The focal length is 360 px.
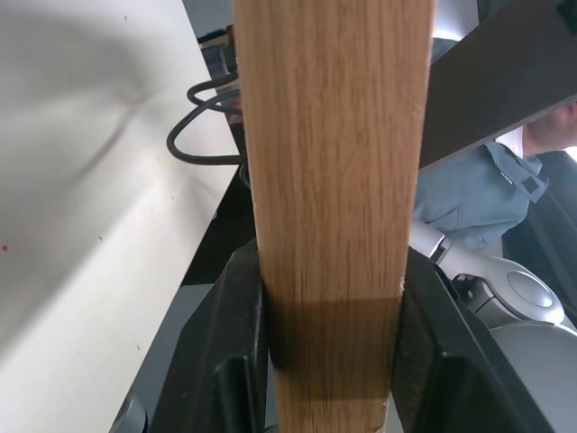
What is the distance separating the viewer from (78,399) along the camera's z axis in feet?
0.589

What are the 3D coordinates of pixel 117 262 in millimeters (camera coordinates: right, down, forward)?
(-115, 30, 238)

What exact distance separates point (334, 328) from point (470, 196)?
0.871m

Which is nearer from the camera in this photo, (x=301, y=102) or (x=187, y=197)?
(x=301, y=102)

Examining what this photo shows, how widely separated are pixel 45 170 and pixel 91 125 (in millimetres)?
64

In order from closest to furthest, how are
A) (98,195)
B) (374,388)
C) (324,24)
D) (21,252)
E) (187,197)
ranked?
1. (324,24)
2. (374,388)
3. (21,252)
4. (98,195)
5. (187,197)

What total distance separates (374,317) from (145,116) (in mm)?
321

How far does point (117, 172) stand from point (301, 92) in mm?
248

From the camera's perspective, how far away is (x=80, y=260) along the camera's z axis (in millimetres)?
206

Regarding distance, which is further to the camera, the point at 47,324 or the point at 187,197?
the point at 187,197

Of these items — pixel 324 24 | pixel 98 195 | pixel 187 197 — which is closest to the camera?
pixel 324 24

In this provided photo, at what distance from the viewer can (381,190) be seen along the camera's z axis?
6.0 centimetres

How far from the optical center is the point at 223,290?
0.226ft

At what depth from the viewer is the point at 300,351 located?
74 mm

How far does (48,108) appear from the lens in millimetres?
212

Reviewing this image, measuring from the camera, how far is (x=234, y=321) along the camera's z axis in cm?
6.1

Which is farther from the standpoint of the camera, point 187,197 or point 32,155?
point 187,197

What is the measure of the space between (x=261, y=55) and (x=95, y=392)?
208mm

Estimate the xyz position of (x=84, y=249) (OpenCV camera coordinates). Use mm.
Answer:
(-123, 19, 212)

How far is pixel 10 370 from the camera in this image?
0.150m

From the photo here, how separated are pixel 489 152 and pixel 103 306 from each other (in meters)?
0.862

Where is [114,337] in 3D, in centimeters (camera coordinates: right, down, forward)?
(-10.7, 7.4, 21.6)

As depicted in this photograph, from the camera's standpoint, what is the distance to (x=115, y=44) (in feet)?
1.011
